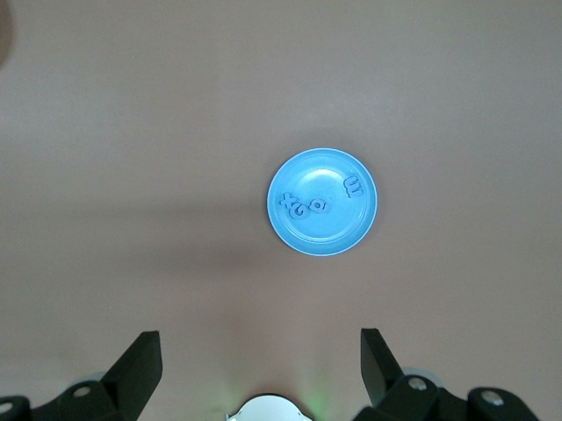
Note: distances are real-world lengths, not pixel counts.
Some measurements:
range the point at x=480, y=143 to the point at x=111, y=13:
688 mm.
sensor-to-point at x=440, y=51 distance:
581 mm.
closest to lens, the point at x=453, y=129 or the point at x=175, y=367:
The point at x=453, y=129.
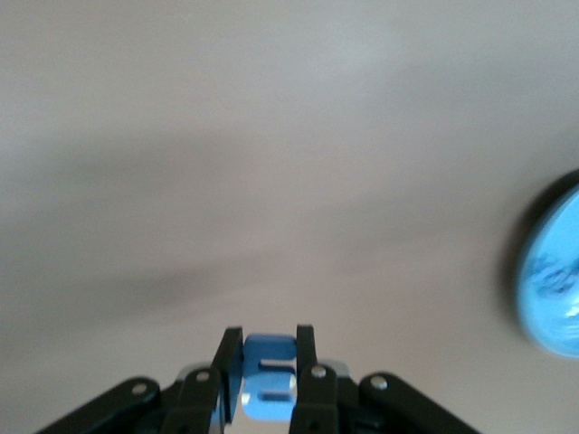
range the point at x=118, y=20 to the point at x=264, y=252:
186 mm.
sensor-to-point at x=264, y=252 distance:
280 mm.
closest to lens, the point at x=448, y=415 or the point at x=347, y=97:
The point at x=448, y=415.
